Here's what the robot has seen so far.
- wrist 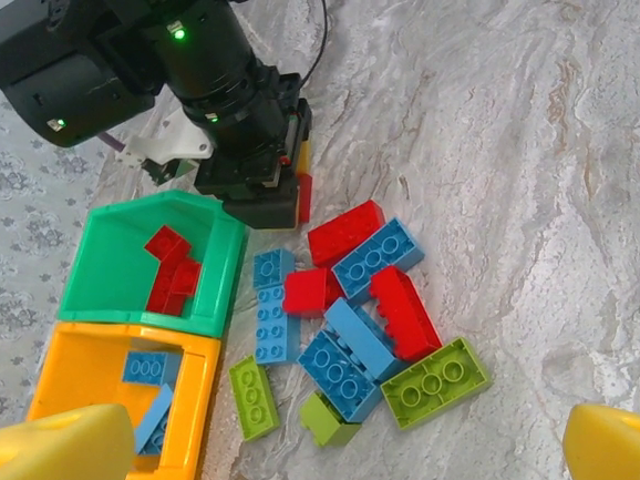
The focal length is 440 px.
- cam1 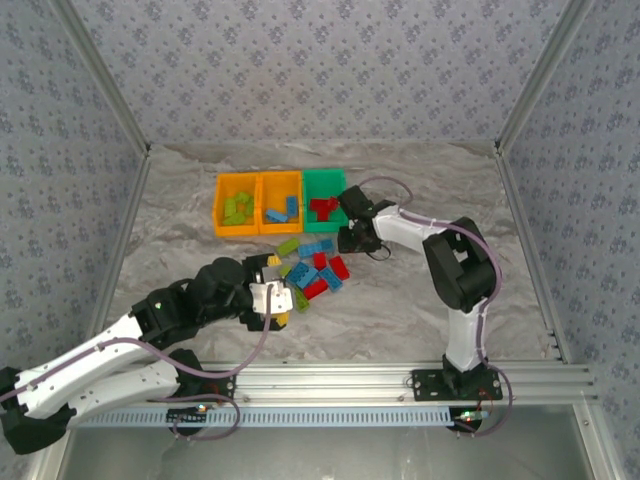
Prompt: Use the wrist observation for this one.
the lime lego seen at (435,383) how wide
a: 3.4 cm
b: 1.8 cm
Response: a: 3.4 cm

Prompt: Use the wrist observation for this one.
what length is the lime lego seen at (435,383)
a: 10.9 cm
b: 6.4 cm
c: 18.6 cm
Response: b: 6.4 cm

